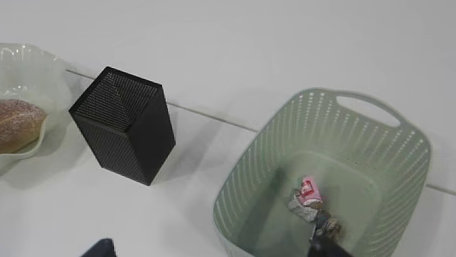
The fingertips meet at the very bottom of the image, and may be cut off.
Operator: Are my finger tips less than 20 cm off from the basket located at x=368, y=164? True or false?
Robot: False.
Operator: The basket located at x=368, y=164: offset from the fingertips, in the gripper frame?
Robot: Right by 19.1 cm, down by 10.4 cm, forward by 29.6 cm.
